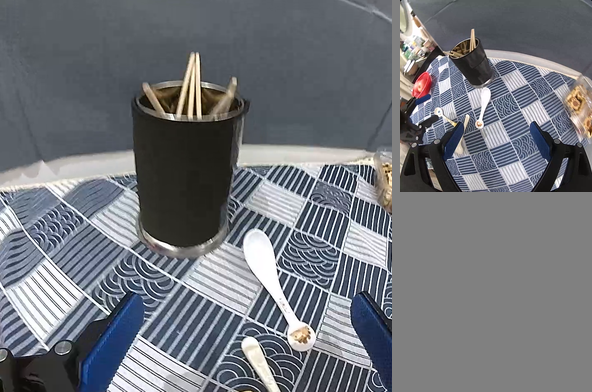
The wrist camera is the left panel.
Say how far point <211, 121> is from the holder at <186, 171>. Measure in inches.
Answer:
1.9
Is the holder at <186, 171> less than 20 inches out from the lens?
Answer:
yes
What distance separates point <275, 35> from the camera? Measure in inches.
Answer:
12.5
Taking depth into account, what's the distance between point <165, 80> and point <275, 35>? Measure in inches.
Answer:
6.9
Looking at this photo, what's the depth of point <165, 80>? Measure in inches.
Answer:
14.0
